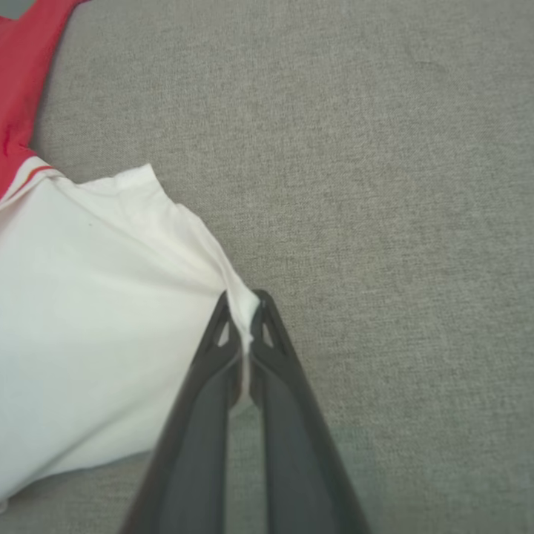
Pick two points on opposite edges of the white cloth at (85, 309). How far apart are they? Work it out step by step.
Physical span ≈ 12.5 cm
Endpoints: (39, 182), (136, 451)
Span in pixels = sqrt((136 - 39)^2 + (451 - 182)^2) = 286 px
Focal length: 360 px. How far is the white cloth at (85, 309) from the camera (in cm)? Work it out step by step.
Distance = focal length * physical span / span in pixels = 360 * 12.5 / 286 = 15.7 cm
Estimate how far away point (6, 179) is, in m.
0.187
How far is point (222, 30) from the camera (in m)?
0.219
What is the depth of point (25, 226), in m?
0.162
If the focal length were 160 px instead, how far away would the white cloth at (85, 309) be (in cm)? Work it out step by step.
Distance = focal length * physical span / span in pixels = 160 * 12.5 / 286 = 7.0 cm
